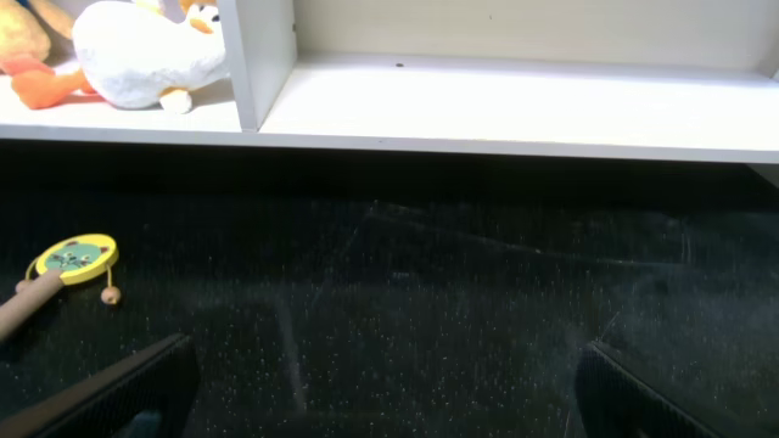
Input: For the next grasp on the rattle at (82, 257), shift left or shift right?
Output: left
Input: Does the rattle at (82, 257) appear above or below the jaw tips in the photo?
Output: above
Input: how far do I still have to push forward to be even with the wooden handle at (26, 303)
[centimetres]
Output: 12.3cm
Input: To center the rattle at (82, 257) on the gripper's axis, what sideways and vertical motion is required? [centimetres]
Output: left 23.1cm, down 8.8cm
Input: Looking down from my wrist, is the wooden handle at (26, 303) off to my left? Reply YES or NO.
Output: YES
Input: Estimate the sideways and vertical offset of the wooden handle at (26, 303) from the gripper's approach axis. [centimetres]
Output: left 23.6cm, down 9.3cm
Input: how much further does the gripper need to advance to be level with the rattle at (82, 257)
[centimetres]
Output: 17.0cm
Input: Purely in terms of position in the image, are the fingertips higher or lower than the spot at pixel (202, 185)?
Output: lower
